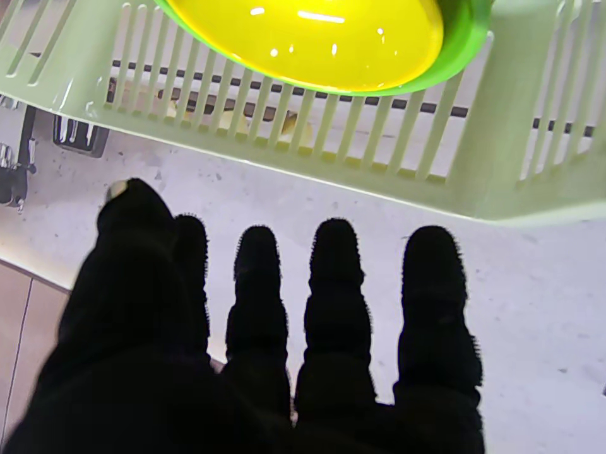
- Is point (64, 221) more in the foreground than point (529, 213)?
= no
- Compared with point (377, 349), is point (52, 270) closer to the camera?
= no
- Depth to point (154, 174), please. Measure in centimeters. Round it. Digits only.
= 43
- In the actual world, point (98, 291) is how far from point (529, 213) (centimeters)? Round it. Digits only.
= 19
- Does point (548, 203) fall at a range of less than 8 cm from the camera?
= no
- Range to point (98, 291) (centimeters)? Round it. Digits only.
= 6
